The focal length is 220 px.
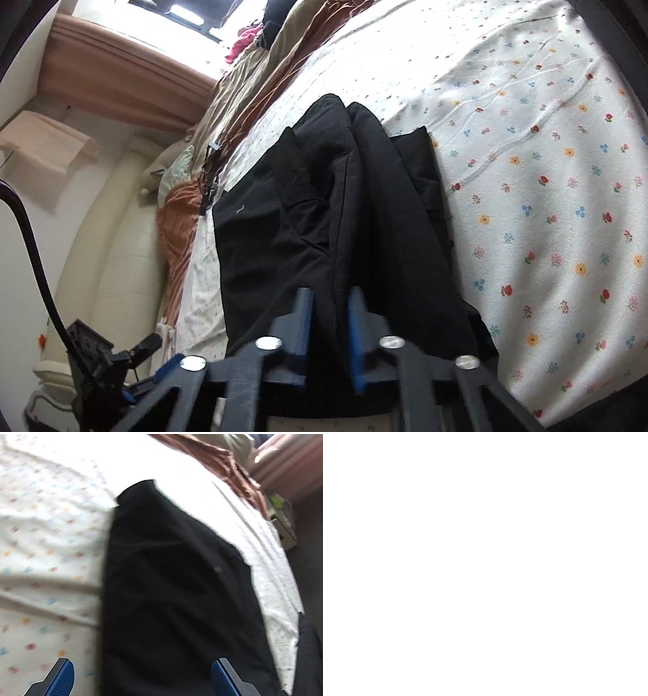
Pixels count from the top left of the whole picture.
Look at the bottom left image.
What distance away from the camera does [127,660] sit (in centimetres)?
17.2

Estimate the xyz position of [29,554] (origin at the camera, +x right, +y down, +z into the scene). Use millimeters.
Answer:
(-134, -16, 201)

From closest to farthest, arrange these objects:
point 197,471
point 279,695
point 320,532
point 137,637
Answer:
1. point 137,637
2. point 279,695
3. point 197,471
4. point 320,532

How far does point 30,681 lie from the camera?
0.140m

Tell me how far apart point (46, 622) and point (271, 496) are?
1806 millimetres

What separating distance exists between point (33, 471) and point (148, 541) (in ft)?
0.699

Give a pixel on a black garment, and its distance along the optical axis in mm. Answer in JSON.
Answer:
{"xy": [175, 625], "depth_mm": 195}

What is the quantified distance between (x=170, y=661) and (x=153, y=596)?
0.200 feet

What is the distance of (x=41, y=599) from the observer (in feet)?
0.607

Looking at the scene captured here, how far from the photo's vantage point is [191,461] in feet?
2.326

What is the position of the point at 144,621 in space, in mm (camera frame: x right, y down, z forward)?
(-15, 49, 192)

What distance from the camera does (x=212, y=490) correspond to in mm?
678

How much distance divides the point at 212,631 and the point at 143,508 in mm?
159

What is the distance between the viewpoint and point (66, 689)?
0.088m

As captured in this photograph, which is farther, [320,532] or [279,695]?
[320,532]

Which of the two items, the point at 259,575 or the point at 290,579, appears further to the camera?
the point at 290,579

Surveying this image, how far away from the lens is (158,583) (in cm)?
21.1

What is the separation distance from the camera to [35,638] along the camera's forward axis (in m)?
0.164
